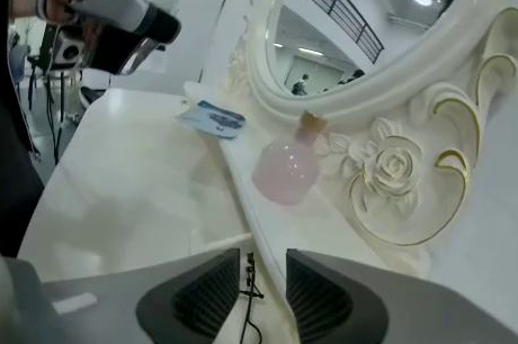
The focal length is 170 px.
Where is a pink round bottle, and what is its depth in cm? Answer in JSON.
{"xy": [287, 170], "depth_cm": 18.9}
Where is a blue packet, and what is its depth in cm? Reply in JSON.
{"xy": [211, 119], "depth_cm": 31.4}
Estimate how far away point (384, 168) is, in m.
0.160
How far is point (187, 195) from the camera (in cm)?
27.3
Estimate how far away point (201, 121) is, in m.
0.293
